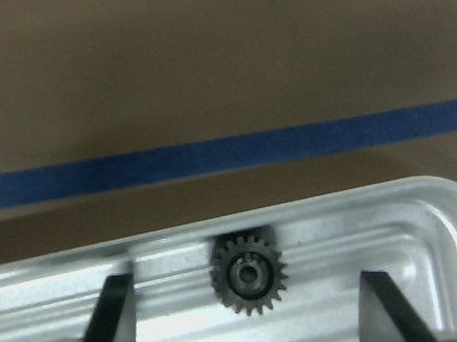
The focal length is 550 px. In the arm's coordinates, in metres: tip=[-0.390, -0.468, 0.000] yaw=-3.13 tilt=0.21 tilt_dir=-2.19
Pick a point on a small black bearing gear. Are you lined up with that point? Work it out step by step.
Small black bearing gear: at (248, 274)
Spot straight below the gripper: (245, 300)
Gap right in the image ≈ 0.000 m
Gap up in the image ≈ 0.009 m
Image right, in the arm's axes = (cos(yaw), sin(yaw)) = (cos(-3.13), sin(-3.13)) = (-1.000, -0.012)
Image up, in the arm's axes = (-sin(yaw), cos(yaw)) = (0.012, -1.000)
Move = gap right * image right + gap up * image up = 0.000 * (-1.000, -0.012) + 0.009 * (0.012, -1.000) = (0.000, -0.009) m
Target = tip + move = (-0.390, -0.468) + (0.000, -0.009) = (-0.390, -0.477) m
Distance to move = sqrt(0.000^2 + (-0.009)^2) = 0.009 m
Lined up (within 0.02 m)? 0.009 < 0.02, so yes
